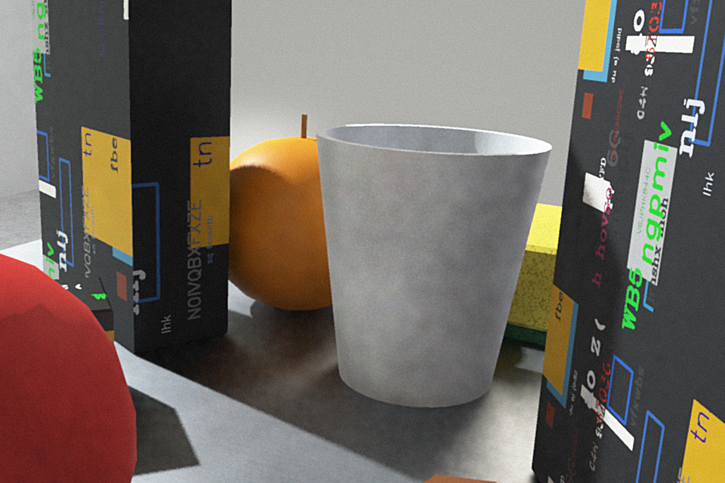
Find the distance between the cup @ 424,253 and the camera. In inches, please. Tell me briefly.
In this image, the depth of the cup @ 424,253 is roughly 9.5 inches.
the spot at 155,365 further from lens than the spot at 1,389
yes
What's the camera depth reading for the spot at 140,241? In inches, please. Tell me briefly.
Relative to the camera, the spot at 140,241 sits at a depth of 11.1 inches.
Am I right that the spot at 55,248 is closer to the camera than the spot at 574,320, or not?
no
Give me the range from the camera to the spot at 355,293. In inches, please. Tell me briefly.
The distance between the lens and the spot at 355,293 is 10.1 inches.
